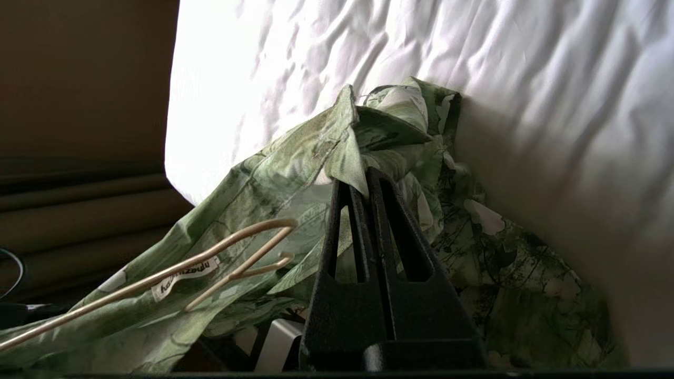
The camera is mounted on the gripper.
How far away does point [541, 214] sit from the point where this was shot? [cm] Roughly is fine.
I'd say 33 cm.

How far away does point [499, 87] sit from the point where this was shot? [cm] Roughly is fine.
I'd say 32 cm.

How far away does point [539, 361] sit from the point where this was shot? [cm] Roughly is fine.
I'd say 34 cm.

How far away does point [565, 170] sit from the point where this was shot? [cm] Roughly is fine.
I'd say 31 cm.

